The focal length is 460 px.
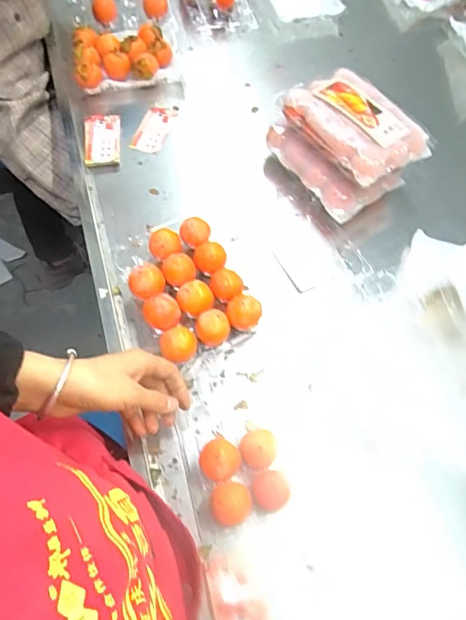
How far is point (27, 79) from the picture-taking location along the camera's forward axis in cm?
78.9

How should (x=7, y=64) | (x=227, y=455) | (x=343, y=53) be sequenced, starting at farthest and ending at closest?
(x=343, y=53) > (x=7, y=64) > (x=227, y=455)

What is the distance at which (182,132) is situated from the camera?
2.505 feet

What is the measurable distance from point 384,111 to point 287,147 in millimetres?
141

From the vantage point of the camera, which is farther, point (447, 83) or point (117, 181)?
point (447, 83)

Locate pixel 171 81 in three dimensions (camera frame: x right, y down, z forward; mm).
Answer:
(-106, -393, 792)

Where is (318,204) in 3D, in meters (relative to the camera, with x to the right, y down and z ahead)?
(0.125, -0.156, 0.677)

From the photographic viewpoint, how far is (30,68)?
789 mm

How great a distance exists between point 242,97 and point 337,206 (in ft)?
0.993

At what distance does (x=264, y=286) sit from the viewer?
0.641 metres

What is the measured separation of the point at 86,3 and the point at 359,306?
2.497 feet

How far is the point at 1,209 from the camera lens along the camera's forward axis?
5.241 ft

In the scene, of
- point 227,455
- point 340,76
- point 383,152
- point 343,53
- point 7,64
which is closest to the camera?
point 227,455

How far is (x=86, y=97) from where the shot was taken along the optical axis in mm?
786

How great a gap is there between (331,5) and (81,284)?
3.443ft

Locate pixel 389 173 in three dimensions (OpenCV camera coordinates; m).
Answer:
(0.215, -0.188, 0.634)

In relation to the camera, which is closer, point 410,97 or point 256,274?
point 256,274

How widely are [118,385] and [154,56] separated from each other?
24.86 inches

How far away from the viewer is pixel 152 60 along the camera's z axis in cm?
77.0

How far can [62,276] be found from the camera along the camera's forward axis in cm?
148.8

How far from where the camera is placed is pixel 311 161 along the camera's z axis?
67.3cm

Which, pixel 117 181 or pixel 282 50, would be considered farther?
pixel 282 50

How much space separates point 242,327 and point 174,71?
1.667 feet
